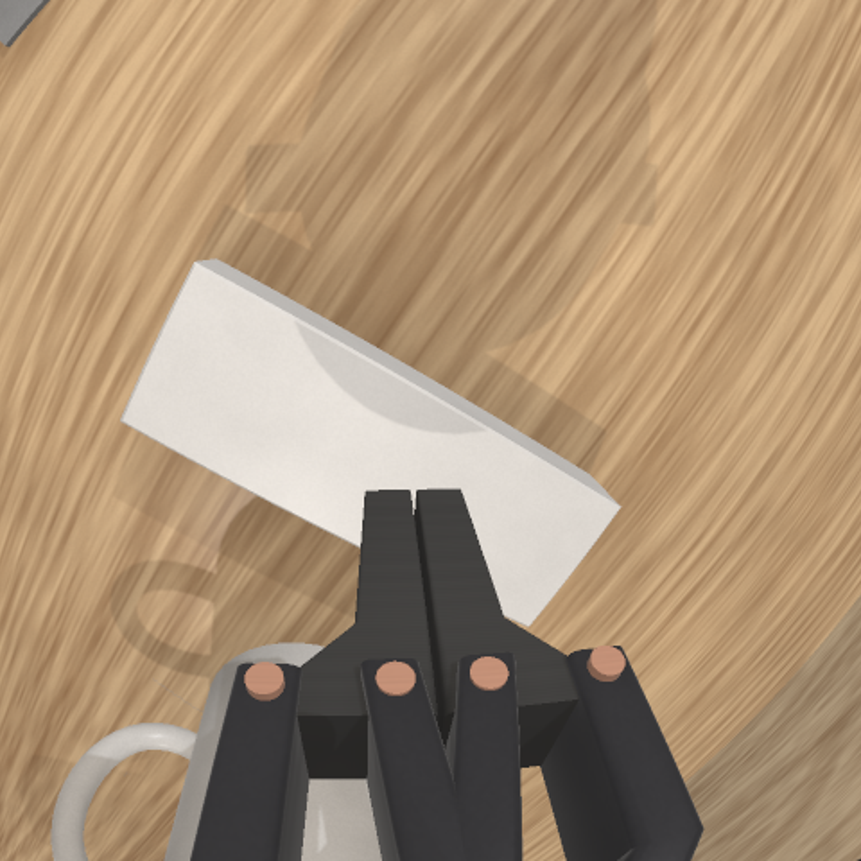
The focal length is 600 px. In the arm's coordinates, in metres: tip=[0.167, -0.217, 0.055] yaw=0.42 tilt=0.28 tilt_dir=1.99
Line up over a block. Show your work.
Block: at (354, 433)
Going straight down, the gripper lands at: (392, 443)
Error right in the picture ≈ -0.009 m
Error up in the picture ≈ 0.003 m
Picture right, in the arm's axes = (cos(yaw), sin(yaw)) = (cos(0.42), sin(0.42)) = (0.913, 0.408)
Picture up, in the arm's axes = (-sin(yaw), cos(yaw)) = (-0.408, 0.913)
Move = error right × picture right + error up × picture up = -0.009 × (0.913, 0.408) + 0.003 × (-0.408, 0.913) = (-0.009, -0.001) m
Target = tip + move = (0.167, -0.217) + (-0.009, -0.001) = (0.158, -0.218) m
Distance to move = √((-0.009)² + (-0.001)²) = 0.009 m
Already lined up (within 0.02 m)? 0.009 < 0.02, so yes
